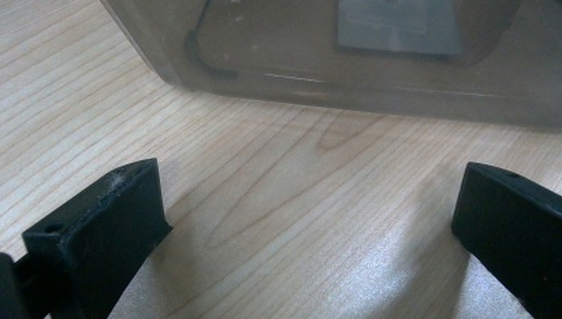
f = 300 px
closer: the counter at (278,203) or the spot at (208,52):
counter at (278,203)
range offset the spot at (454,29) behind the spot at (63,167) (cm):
2.9
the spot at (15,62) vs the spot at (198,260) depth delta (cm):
3.2
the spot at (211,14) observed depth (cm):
13.6
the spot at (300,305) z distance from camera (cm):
8.8
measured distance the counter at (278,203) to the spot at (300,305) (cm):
3.2
